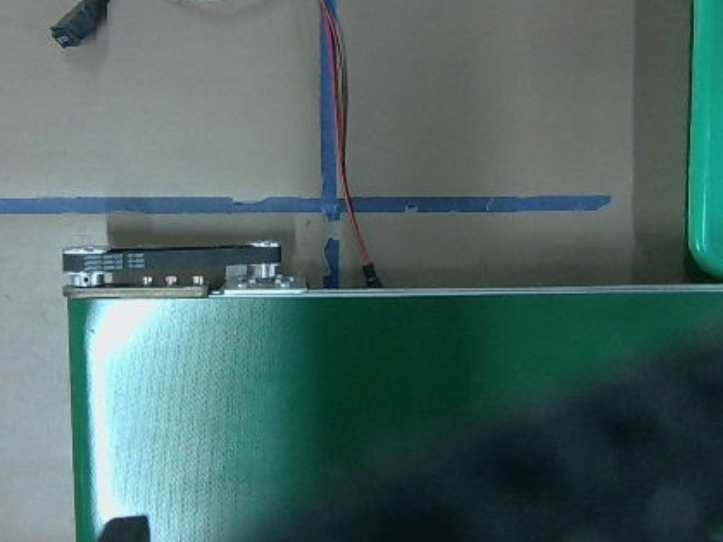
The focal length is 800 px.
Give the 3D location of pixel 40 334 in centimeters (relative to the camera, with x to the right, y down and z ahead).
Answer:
(-20.8, 4.1, 51.1)

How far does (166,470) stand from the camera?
453mm

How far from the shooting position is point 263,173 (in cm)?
51.1

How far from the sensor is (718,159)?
535mm

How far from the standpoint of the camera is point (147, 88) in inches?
19.61

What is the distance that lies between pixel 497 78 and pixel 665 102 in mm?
112

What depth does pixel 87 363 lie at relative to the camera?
0.443 meters

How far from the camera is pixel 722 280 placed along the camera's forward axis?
1.726 ft

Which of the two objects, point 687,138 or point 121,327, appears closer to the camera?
point 121,327

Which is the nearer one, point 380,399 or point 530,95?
point 380,399

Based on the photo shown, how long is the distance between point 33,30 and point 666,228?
0.429m

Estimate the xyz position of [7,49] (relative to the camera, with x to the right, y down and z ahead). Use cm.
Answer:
(-22.2, -13.9, 48.8)

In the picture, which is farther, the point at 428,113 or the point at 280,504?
the point at 428,113

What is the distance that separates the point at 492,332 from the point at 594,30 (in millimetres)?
214

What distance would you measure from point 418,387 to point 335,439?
5.6 cm

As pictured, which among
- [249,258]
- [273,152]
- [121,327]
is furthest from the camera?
[273,152]

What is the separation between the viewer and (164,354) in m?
0.446

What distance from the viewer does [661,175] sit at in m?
0.536

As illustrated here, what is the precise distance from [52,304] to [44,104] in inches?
5.04

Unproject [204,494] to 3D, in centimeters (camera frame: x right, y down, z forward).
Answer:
(-8.9, 12.7, 45.6)

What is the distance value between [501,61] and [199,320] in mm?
254

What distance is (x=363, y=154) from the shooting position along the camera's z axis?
1.693 feet

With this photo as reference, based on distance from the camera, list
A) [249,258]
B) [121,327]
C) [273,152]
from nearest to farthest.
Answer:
[121,327] → [249,258] → [273,152]
